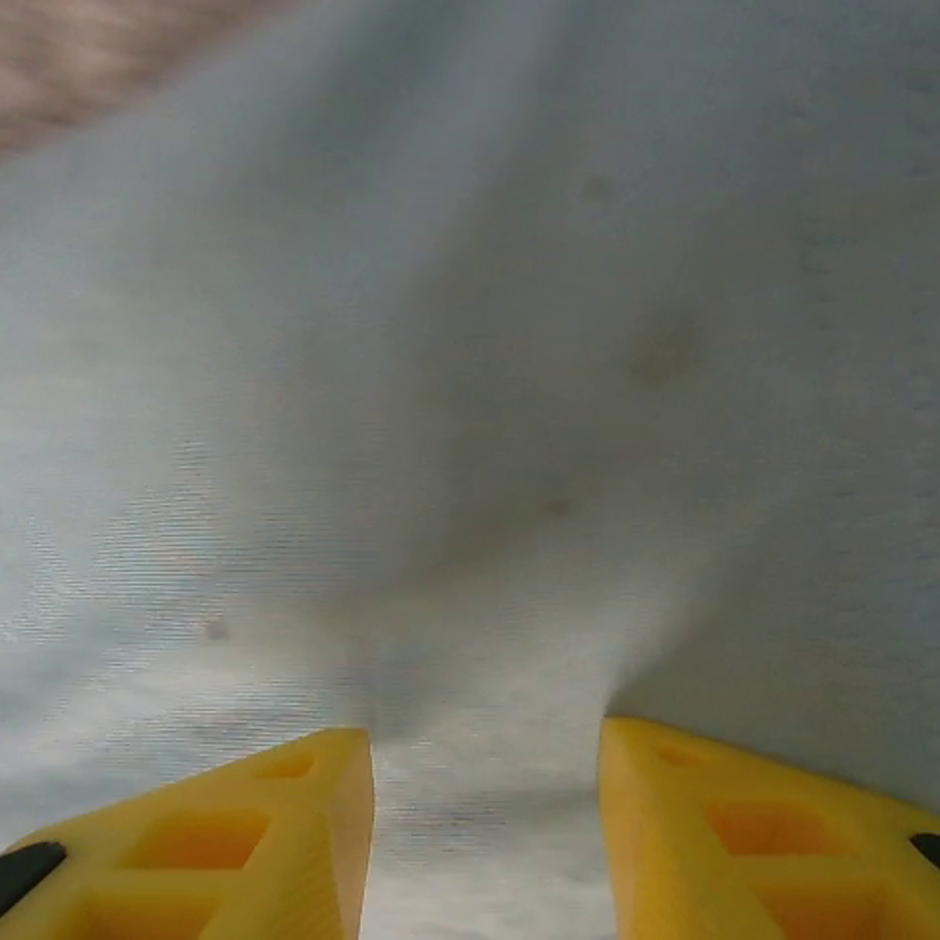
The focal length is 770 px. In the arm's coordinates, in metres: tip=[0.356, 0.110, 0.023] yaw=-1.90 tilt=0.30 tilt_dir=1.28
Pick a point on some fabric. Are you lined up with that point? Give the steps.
Fabric: at (533, 392)
Spot straight below the gripper: (503, 710)
Offset right in the picture ≈ 0.005 m
Offset up in the picture ≈ 0.045 m
Picture right, in the arm's axes = (cos(yaw), sin(yaw)) = (cos(-1.90), sin(-1.90)) = (-0.323, -0.946)
Picture up, in the arm's axes = (-sin(yaw), cos(yaw)) = (0.946, -0.323)
Move = offset right · picture right + offset up · picture up = 0.005 · (-0.323, -0.946) + 0.045 · (0.946, -0.323) = (0.041, -0.019) m
New position = tip + move = (0.356, 0.110) + (0.041, -0.019) = (0.397, 0.091) m
Length of the move = √(0.041² + (-0.019)²) = 0.045 m
Lined up (within 0.02 m)? 0.045 ≥ 0.02, so no
